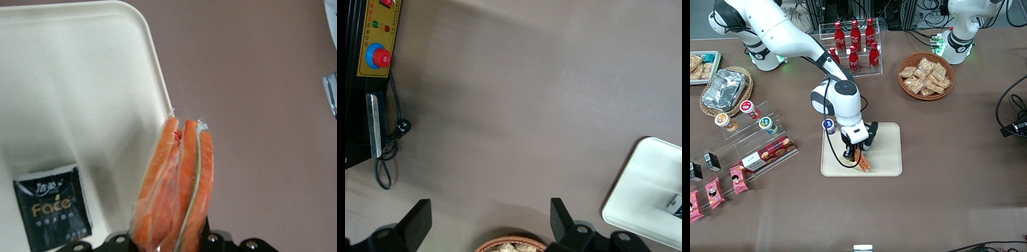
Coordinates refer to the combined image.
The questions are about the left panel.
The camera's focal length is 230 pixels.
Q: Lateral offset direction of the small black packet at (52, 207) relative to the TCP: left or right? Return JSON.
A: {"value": "left"}
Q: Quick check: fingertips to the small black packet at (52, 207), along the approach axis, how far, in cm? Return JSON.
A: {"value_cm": 5.3}
